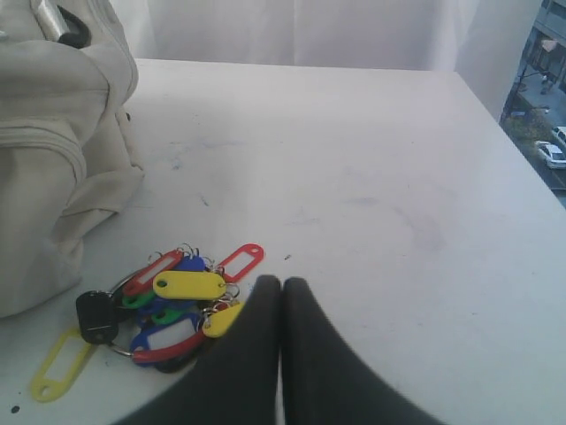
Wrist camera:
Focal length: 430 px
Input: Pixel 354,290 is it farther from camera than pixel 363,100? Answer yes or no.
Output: no
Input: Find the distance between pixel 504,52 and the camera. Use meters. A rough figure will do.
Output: 0.80 m
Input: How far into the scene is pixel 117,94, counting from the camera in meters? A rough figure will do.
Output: 0.31 m
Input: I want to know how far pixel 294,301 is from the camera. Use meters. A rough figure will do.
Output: 0.10 m
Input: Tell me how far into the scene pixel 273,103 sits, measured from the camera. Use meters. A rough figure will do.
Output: 0.60 m
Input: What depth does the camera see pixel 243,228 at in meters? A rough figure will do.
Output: 0.39 m
